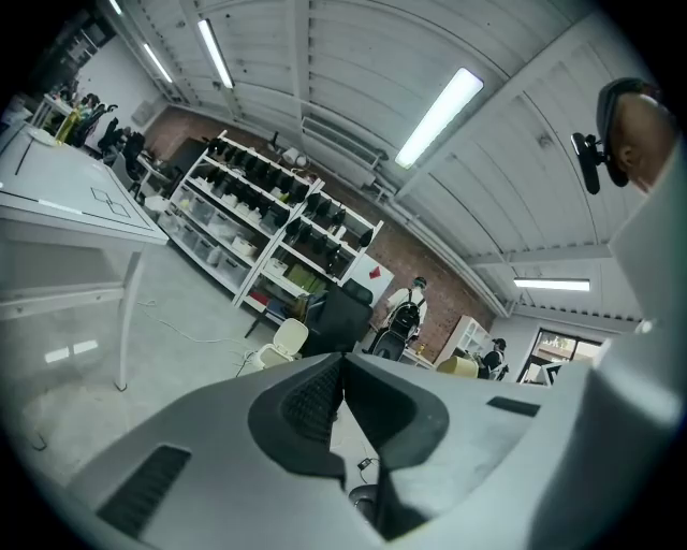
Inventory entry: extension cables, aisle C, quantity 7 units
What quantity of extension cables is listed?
The entry lists 7 units of extension cables.

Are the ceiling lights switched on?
Yes, the ceiling lights are on.

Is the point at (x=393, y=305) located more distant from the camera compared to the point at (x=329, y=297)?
Yes

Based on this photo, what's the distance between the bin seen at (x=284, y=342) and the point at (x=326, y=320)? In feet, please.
The distance is about 1.8 feet.

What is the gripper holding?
The gripper doesn't appear to be holding anything.

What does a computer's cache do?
A cache keeps frequently used data close at hand so it can be accessed faster.

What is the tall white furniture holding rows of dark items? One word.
Shelves

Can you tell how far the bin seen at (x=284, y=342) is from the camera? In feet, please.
Its depth is about 3.3 feet.

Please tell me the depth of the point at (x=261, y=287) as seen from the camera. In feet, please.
I'd say 8.1 feet.

